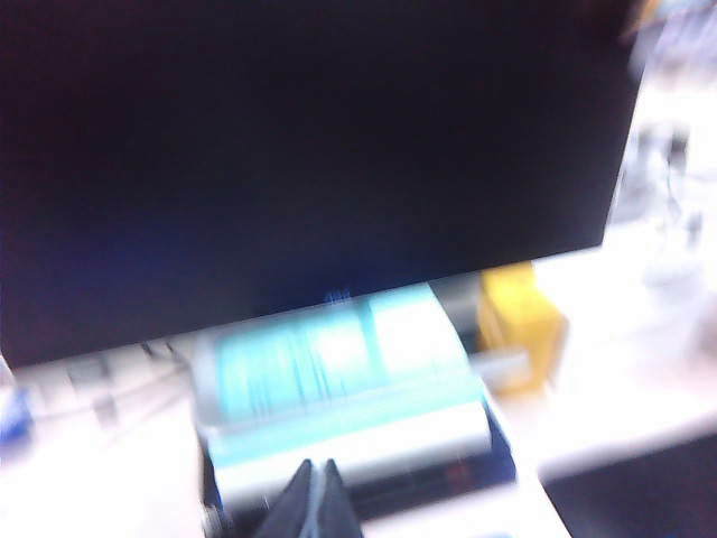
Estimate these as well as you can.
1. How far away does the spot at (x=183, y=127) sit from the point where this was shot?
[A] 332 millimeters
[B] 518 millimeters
A
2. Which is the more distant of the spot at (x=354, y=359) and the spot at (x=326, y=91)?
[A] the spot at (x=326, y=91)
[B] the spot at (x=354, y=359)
B
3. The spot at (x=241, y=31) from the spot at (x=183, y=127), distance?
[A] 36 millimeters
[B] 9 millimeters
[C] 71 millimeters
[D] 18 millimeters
C
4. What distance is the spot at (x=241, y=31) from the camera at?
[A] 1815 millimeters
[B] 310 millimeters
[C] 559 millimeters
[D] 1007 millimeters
B
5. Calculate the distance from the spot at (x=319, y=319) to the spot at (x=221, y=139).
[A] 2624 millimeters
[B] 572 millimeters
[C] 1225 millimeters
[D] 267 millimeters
D
